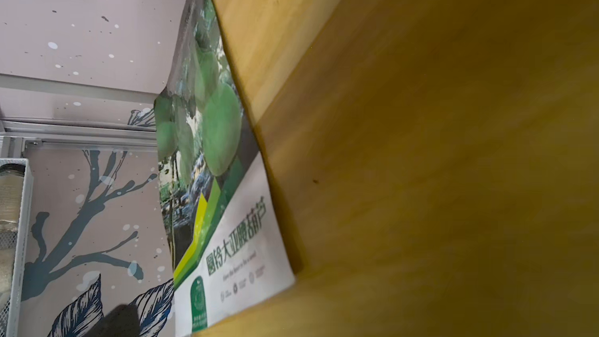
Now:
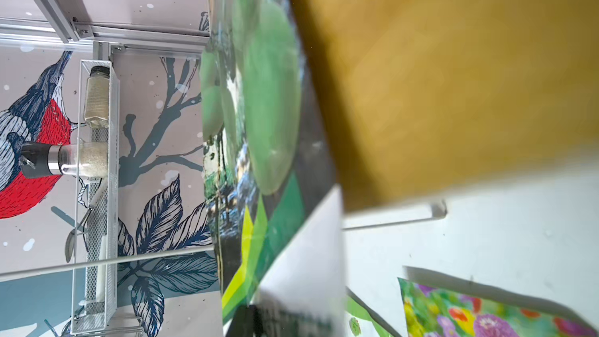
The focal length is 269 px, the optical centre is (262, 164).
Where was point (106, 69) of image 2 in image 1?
[20, 166]
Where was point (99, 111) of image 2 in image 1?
[6, 213]
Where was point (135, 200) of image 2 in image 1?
[41, 316]
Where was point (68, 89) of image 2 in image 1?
out of view
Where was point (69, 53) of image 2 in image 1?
out of view
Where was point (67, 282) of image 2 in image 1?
out of view
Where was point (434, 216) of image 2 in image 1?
hidden
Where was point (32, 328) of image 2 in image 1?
out of view
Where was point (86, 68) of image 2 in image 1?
out of view
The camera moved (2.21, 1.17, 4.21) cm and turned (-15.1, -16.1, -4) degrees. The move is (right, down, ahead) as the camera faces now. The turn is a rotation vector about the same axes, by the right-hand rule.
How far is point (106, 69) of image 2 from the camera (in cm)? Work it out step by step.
Match in image 1: (20, 166)
Lens distortion: small, but non-square pixels can throw off triangulation
Estimated depth ≈ 51.9 cm
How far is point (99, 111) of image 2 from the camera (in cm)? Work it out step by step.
Match in image 1: (6, 213)
Lens distortion: small
Corrected for the turn = (6, 213) rotated by (15.1, 16.1, 4) degrees = (123, 126)
Parallax in x = 123 - 99 = 24 px
Pixels from centre = 123 - 262 = -139 px
Depth = (focal length × move right - pixels from centre × move ahead) / parallax = (269 × 2.21 - (-139) × 4.21) / 24 = (594.49 - (-585.19)) / 24 = 1179.68 / 24 = 49.2 cm
